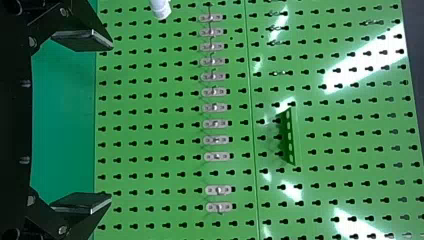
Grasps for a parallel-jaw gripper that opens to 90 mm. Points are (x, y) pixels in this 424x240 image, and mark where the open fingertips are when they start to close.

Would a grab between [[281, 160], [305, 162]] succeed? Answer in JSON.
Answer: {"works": false, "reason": "off_balance"}

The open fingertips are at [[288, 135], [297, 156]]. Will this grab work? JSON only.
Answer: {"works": false, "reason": "too_narrow"}

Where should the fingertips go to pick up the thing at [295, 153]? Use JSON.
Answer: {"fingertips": [[280, 136], [304, 136]]}

